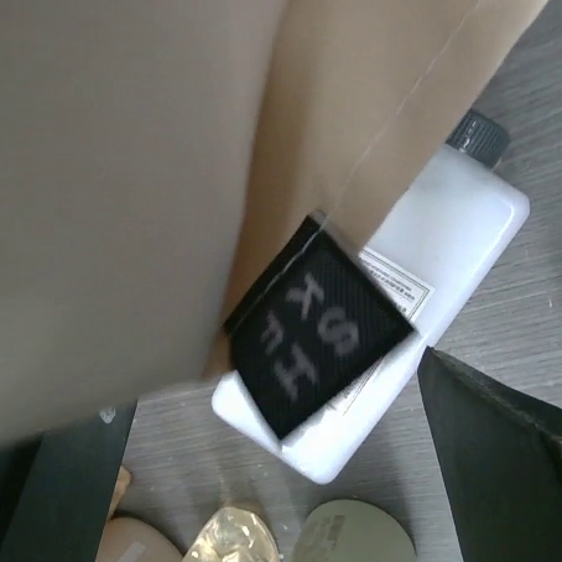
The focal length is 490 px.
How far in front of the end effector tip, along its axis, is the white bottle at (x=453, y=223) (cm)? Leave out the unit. 5.9
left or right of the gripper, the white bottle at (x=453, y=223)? right
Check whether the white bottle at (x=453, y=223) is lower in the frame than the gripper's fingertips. no
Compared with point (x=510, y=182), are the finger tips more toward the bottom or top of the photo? bottom
